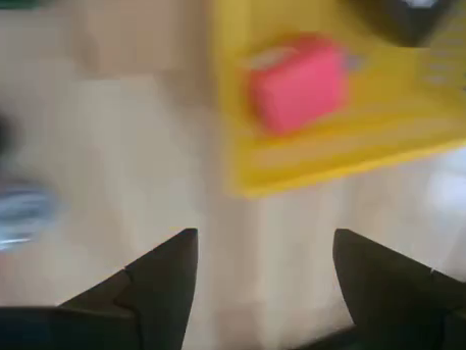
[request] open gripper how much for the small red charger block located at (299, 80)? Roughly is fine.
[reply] 5cm.
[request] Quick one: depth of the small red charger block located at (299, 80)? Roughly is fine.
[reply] 15cm.
